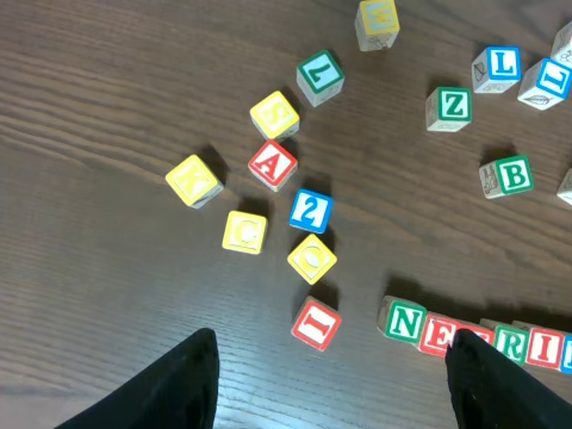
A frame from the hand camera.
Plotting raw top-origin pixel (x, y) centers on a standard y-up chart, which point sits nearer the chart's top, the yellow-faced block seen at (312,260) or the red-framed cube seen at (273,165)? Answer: the yellow-faced block
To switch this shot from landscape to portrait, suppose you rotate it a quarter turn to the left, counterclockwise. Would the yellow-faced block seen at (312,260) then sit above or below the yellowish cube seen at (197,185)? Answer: above
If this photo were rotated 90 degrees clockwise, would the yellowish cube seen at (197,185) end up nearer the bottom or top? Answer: top
